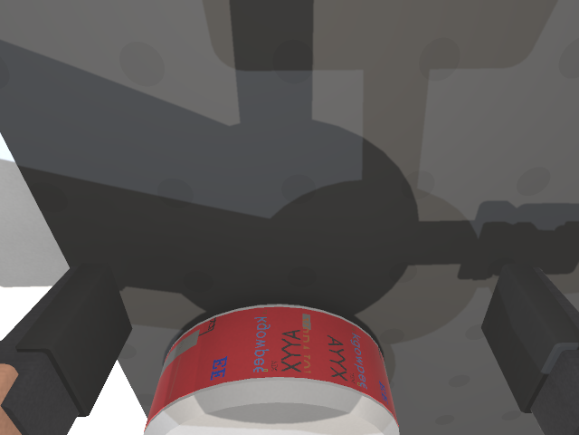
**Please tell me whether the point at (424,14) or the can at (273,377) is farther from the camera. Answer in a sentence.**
In terms of distance to the camera, between the point at (424,14) and the can at (273,377) the larger belongs to the can at (273,377).

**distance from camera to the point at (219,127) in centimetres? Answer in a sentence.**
The estimated depth of the point at (219,127) from the camera is 9.6 cm.

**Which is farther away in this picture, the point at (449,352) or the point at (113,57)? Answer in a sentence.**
For the point at (449,352) versus the point at (113,57), the deeper object is the point at (449,352).

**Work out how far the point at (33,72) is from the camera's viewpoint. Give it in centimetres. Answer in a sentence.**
The estimated depth of the point at (33,72) from the camera is 8.9 cm.

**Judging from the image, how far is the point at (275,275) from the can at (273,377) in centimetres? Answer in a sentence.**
The straight-line distance between the point at (275,275) and the can at (273,377) is 3.2 cm.

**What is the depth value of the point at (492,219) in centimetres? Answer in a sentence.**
From where the picture was taken, the point at (492,219) is about 11.2 cm away.

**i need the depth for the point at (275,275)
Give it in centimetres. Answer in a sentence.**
Looking through the camera, the point at (275,275) is about 12.5 cm away.

